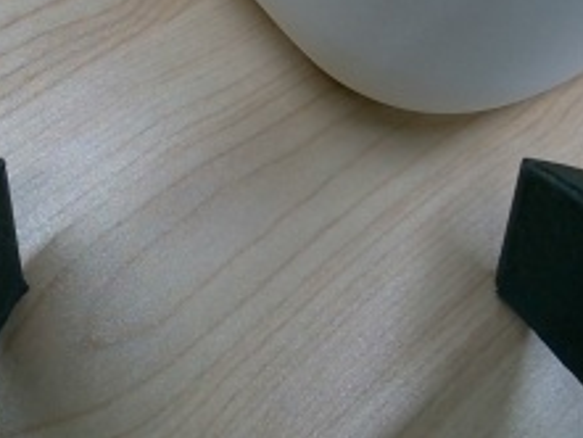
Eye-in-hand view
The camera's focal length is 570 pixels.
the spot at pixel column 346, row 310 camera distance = 133 millimeters
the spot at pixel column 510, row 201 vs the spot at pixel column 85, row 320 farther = The spot at pixel column 510, row 201
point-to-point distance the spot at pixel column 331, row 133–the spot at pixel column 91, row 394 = 83 millimeters
